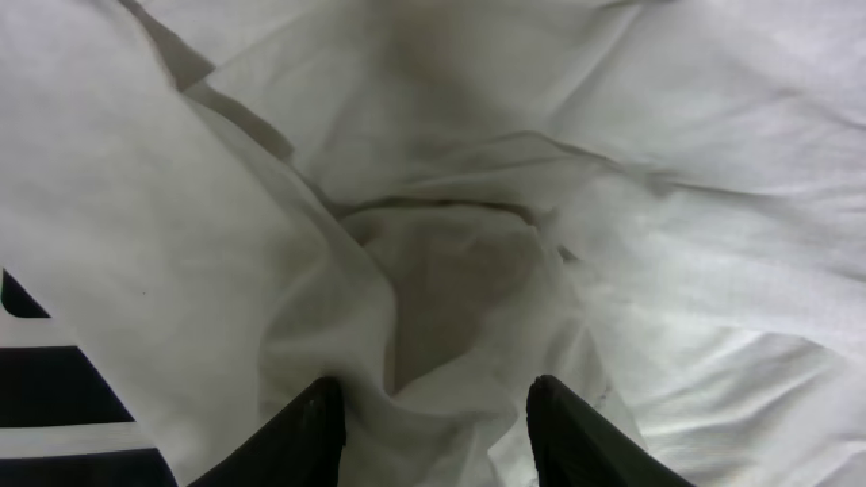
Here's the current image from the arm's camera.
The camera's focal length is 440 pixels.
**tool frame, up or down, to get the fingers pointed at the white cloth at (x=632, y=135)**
The gripper should go up.

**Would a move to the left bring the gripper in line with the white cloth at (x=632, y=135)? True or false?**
False

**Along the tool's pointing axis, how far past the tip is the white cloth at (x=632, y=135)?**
Something like 6.9 centimeters.

